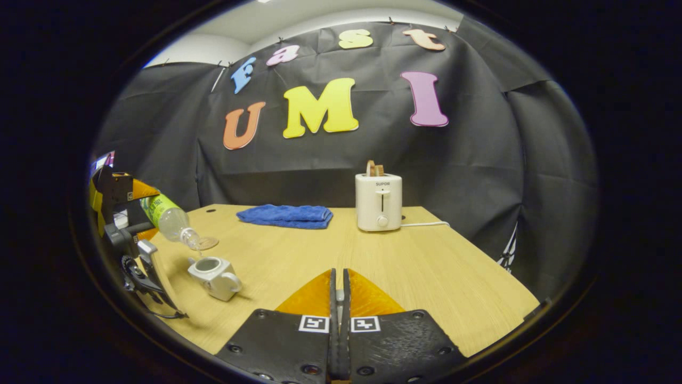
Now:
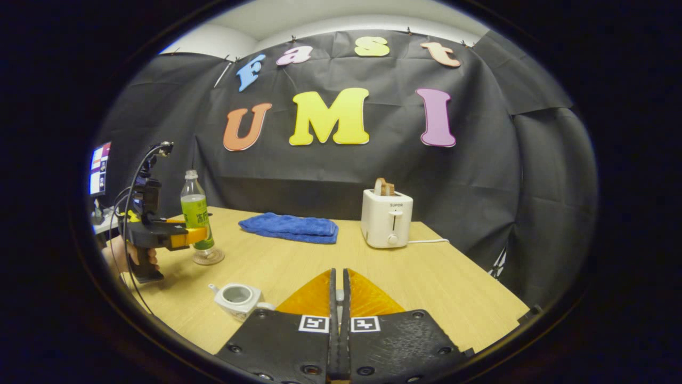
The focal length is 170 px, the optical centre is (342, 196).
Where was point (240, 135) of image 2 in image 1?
[238, 133]
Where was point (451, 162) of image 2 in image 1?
[447, 143]
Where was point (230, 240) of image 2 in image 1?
[226, 229]
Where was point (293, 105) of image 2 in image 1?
[285, 101]
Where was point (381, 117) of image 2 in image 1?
[369, 103]
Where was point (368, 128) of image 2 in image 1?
[357, 115]
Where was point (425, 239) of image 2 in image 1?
[422, 222]
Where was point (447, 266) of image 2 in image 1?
[442, 249]
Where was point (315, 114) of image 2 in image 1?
[305, 107]
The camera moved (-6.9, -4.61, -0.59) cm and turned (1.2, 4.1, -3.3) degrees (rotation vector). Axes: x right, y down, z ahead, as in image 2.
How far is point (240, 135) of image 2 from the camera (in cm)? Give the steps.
In image 1: (238, 133)
Lens distortion: too large to triangulate
Estimated depth ≈ 74.5 cm
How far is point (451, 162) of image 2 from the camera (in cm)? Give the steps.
In image 1: (447, 143)
Lens distortion: too large to triangulate
Estimated depth ≈ 57.7 cm
